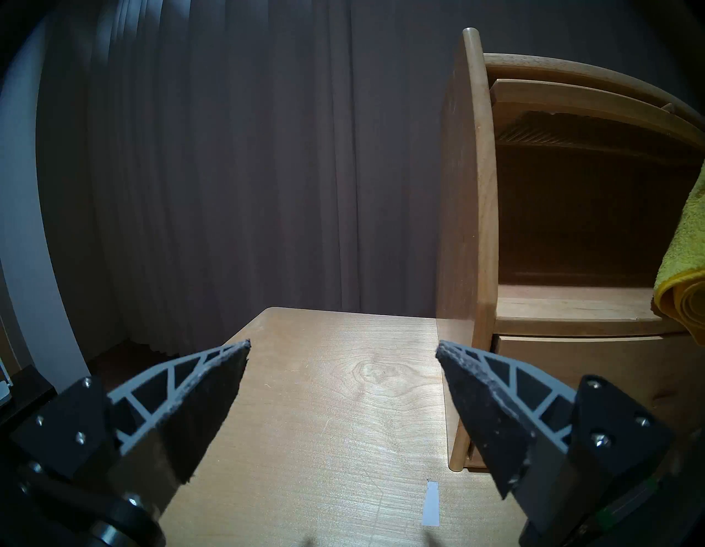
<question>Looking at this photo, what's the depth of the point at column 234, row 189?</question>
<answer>~114.5 cm</answer>
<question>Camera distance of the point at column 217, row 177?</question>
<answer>~115.0 cm</answer>
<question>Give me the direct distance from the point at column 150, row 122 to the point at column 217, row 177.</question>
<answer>~53.1 cm</answer>
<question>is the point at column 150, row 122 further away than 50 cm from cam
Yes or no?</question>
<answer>yes</answer>
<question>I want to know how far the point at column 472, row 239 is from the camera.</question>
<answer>~20.8 cm</answer>
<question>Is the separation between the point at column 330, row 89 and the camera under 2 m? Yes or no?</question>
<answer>yes</answer>
